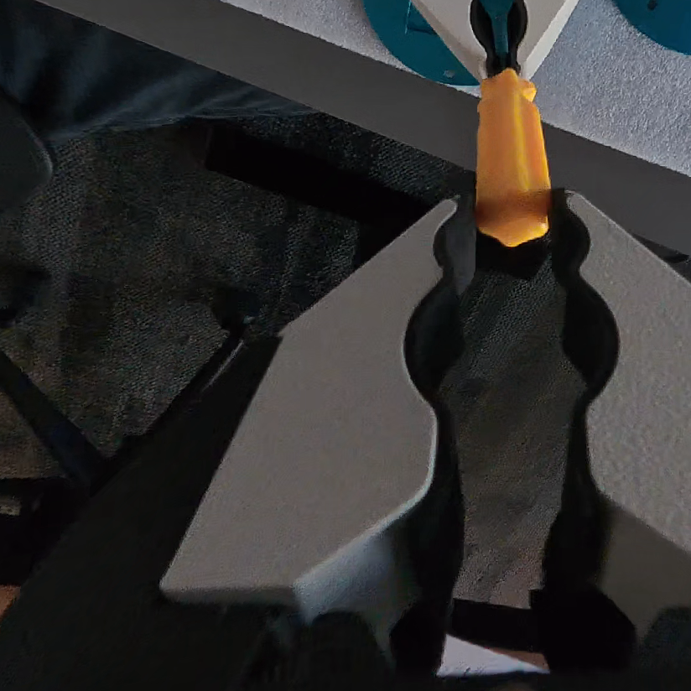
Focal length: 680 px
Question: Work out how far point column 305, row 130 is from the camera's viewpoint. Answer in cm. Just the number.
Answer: 102.1

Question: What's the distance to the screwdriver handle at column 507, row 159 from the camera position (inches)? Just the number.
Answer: 5.7

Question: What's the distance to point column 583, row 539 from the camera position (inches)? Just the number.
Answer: 2.9

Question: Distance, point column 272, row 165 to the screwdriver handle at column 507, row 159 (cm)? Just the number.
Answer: 94.5

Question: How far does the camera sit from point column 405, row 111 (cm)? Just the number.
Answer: 27.9

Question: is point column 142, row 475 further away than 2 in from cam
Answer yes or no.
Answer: yes

